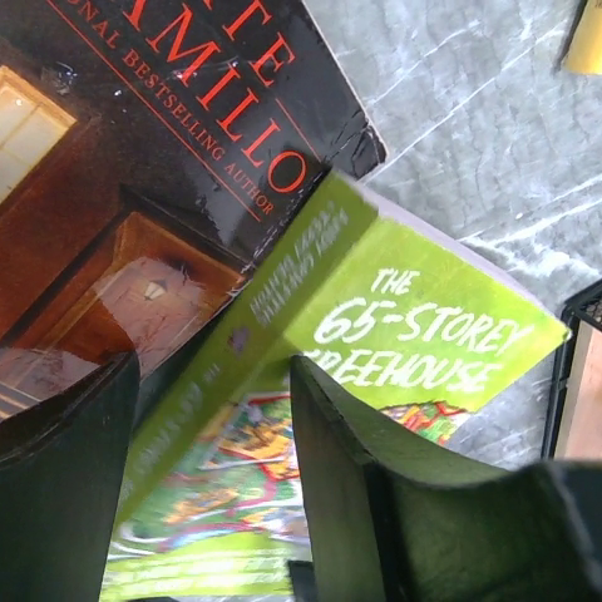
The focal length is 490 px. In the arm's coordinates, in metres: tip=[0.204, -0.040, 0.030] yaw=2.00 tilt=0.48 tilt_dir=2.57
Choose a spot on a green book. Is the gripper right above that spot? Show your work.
Green book: at (410, 319)
Going straight down, the gripper lands at: (206, 353)
Error right in the image ≈ 0.066 m
Error up in the image ≈ 0.004 m
Image right, in the arm's axes = (cos(yaw), sin(yaw)) = (cos(2.00), sin(2.00)) = (-0.416, 0.909)
Image up, in the arm's axes = (-sin(yaw), cos(yaw)) = (-0.909, -0.416)
Move = error right × image right + error up × image up = 0.066 × (-0.416, 0.909) + 0.004 × (-0.909, -0.416) = (-0.031, 0.058) m
Goal = tip + move = (0.204, -0.040) + (-0.031, 0.058) = (0.173, 0.018) m
Distance to move = √((-0.031)² + 0.058²) = 0.066 m
Lined up (within 0.02 m)? 0.066 ≥ 0.02, so no
